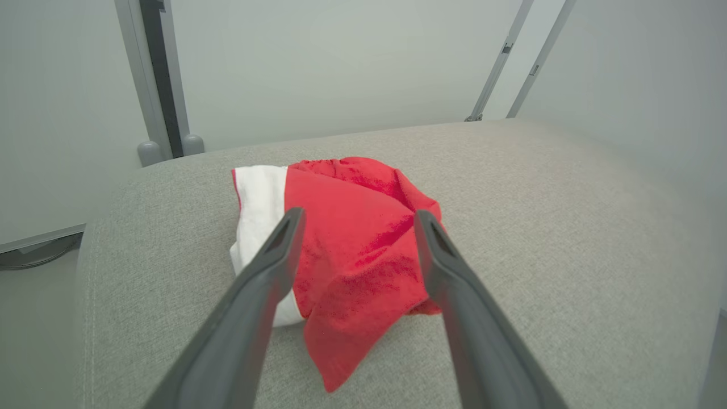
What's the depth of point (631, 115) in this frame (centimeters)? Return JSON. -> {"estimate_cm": 74.1}
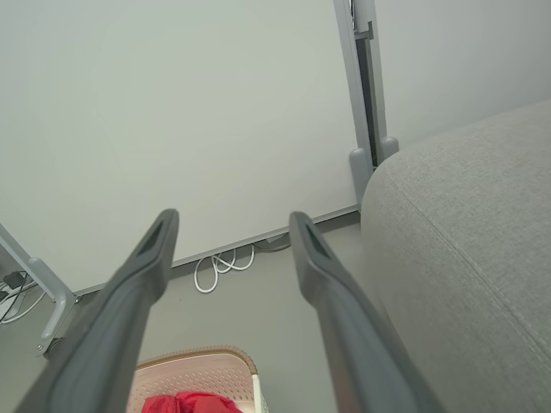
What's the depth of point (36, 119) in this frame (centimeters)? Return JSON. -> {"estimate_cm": 54.7}
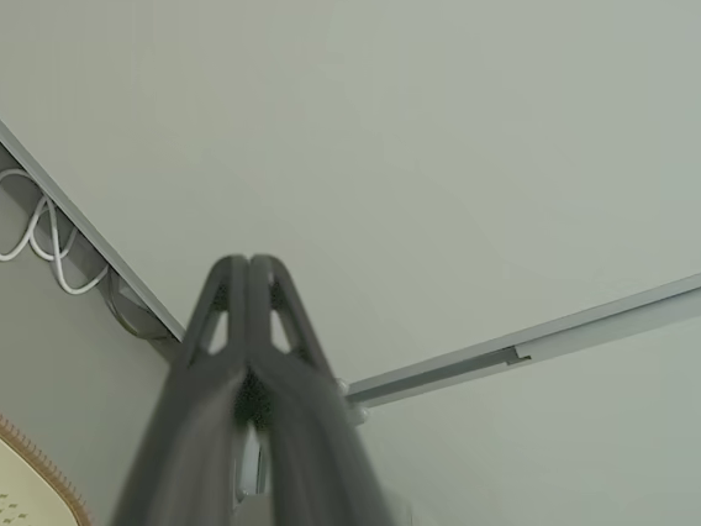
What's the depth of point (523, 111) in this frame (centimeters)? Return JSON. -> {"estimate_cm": 68.6}
